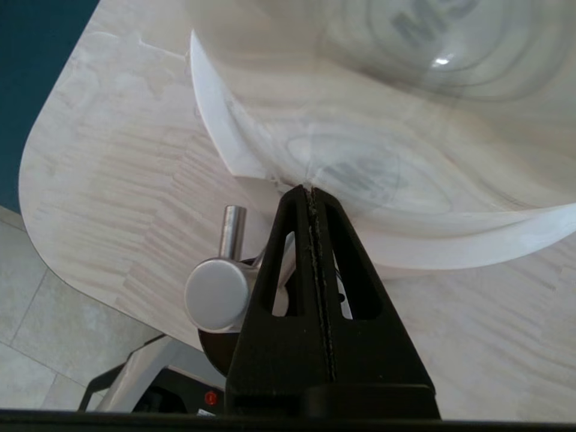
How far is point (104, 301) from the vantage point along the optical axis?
399 millimetres

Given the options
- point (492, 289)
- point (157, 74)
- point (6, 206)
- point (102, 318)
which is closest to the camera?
point (492, 289)

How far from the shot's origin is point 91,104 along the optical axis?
440 mm

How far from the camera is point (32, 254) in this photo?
4.243 feet

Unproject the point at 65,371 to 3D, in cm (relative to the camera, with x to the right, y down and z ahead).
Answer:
(-73.2, 50.9, 122.4)

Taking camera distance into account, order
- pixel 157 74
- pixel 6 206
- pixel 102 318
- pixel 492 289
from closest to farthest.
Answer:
pixel 492 289 → pixel 157 74 → pixel 6 206 → pixel 102 318

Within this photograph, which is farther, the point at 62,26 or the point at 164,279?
the point at 62,26

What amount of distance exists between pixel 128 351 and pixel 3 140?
0.716 m

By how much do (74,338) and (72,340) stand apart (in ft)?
0.038

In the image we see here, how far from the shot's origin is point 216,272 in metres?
0.142

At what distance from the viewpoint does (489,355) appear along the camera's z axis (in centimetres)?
36.2

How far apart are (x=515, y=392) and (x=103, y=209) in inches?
17.56

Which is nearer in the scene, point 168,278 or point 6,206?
point 168,278

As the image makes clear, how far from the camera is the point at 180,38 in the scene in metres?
0.448

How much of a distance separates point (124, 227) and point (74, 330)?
103.7cm

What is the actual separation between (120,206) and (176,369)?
1.990ft

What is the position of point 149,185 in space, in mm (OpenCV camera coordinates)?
(-154, -34, 419)

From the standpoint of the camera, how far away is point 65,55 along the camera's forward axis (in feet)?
2.610

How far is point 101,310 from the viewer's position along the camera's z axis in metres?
1.211

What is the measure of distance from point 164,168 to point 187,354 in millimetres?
606

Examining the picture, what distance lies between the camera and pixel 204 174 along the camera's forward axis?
417 millimetres

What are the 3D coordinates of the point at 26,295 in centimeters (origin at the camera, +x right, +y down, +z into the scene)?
(-90.1, 27.4, 128.1)

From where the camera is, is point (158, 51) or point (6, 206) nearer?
point (158, 51)
